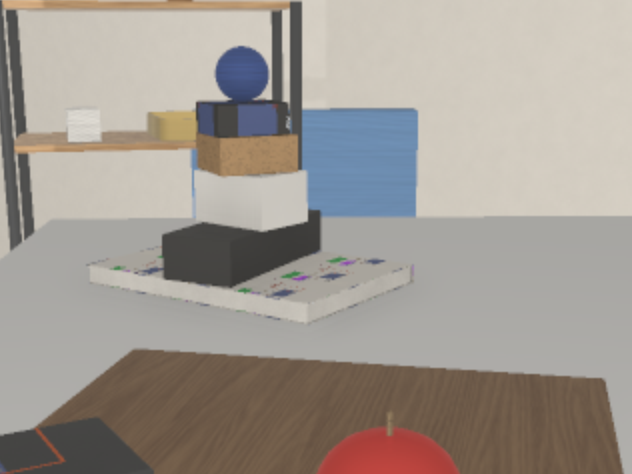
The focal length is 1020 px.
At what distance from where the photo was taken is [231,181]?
35.31 inches

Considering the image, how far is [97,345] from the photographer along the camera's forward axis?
75.4 centimetres

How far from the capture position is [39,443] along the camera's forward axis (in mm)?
392

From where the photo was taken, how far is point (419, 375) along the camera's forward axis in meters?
0.683

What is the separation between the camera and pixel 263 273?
898mm

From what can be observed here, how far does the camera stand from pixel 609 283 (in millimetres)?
942

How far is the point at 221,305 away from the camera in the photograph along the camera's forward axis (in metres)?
0.856
